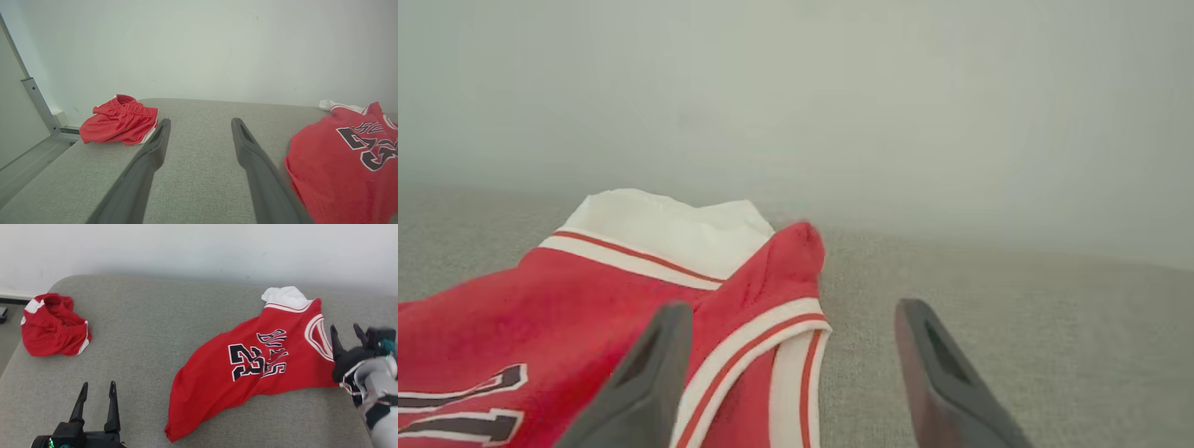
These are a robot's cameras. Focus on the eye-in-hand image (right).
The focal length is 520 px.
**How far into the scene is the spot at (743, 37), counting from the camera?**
41.1 centimetres

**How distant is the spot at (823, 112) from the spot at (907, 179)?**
9.1 centimetres

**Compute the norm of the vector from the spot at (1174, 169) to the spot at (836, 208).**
28.0 centimetres

